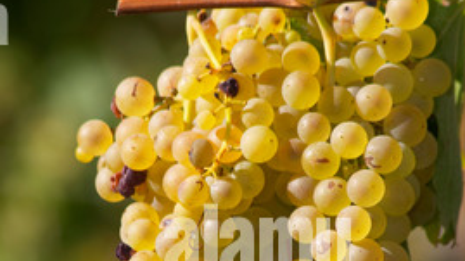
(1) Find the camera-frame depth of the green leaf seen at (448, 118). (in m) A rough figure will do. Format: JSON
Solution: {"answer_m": 0.55}
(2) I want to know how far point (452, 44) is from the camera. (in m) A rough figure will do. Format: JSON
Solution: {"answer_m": 0.55}
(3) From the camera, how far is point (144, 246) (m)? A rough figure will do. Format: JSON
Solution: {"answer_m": 0.51}
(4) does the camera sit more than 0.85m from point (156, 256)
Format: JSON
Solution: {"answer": false}
